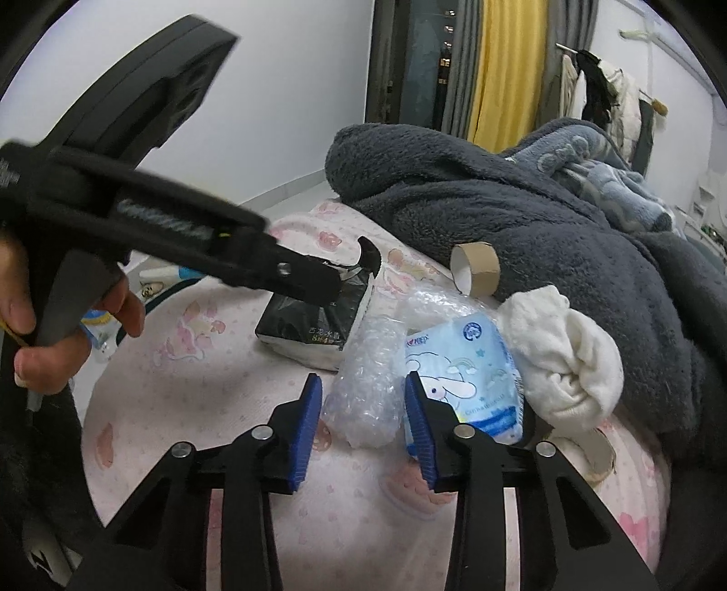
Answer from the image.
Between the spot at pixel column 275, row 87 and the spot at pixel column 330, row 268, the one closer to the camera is the spot at pixel column 330, row 268.
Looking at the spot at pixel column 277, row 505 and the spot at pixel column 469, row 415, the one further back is the spot at pixel column 469, row 415.
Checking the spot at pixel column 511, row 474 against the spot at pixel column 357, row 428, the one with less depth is the spot at pixel column 511, row 474.
